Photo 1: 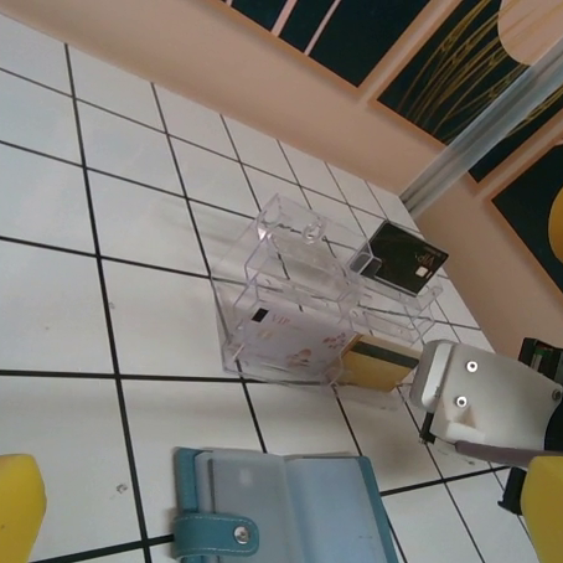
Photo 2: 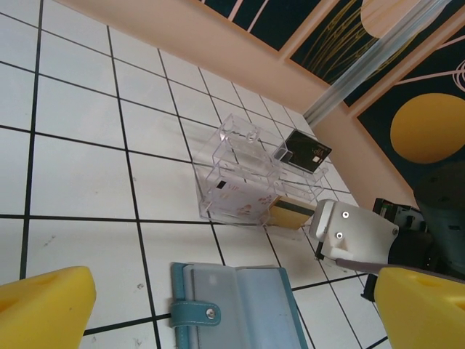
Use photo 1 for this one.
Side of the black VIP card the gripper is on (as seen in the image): left
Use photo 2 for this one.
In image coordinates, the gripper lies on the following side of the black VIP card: left.
